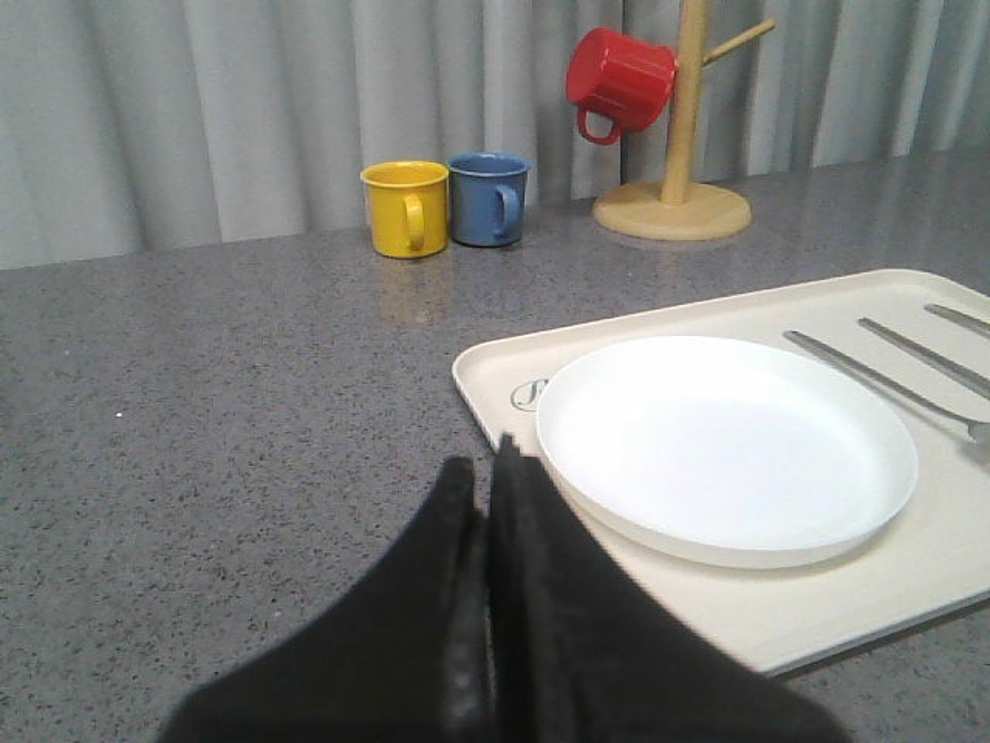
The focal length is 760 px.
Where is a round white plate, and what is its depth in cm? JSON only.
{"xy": [716, 449], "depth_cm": 39.8}
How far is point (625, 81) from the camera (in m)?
0.638
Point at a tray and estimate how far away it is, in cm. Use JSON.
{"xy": [781, 619], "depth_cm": 30.1}
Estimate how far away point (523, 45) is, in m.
0.713
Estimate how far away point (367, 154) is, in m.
0.718
